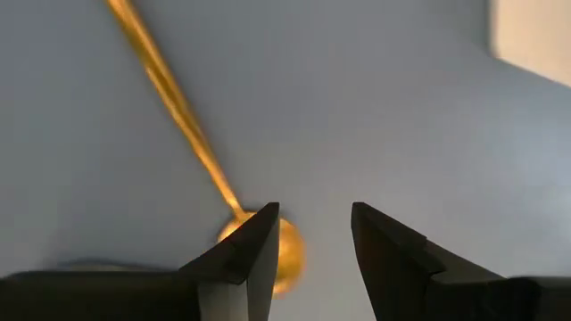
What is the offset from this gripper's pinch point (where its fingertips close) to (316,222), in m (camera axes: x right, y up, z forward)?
(0.009, -0.021, 0.086)

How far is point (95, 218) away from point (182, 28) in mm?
97

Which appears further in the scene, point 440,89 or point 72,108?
point 440,89

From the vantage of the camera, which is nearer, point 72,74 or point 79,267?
point 72,74

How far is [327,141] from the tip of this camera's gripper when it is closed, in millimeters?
62

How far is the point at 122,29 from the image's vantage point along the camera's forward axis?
101 mm

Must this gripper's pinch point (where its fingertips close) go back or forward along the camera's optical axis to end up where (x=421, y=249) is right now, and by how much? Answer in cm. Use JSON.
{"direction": "back", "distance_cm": 4.0}

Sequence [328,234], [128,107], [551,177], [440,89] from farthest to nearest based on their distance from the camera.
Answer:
[551,177] > [328,234] > [440,89] > [128,107]

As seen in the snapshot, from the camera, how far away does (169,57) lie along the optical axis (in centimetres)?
11.2

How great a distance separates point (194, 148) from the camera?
133 mm

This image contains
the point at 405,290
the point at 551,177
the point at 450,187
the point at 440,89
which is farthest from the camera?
the point at 551,177

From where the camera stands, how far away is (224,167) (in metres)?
0.146

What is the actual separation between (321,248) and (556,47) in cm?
17.0

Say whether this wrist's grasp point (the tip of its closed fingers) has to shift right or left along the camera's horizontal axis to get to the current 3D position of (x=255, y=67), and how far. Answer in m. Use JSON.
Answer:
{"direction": "left", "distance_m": 0.024}

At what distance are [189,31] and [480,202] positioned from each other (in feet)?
0.916

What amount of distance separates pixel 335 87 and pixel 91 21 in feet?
0.337

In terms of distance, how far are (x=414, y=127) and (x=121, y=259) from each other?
186 millimetres

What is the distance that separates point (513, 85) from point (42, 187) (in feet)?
0.898

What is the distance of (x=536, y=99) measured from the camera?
0.693 feet

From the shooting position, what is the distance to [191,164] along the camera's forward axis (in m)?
0.139

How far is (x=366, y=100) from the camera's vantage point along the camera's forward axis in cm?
15.6

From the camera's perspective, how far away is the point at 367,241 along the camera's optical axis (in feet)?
0.293

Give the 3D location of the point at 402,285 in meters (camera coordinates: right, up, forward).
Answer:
(0.027, -0.029, 0.068)

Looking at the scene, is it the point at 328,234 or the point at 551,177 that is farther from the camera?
the point at 551,177

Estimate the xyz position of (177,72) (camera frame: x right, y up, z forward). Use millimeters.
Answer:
(-44, 36, 115)

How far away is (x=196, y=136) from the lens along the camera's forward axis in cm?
13.0

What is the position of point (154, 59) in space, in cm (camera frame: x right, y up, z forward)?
(-5.0, 3.9, 10.8)
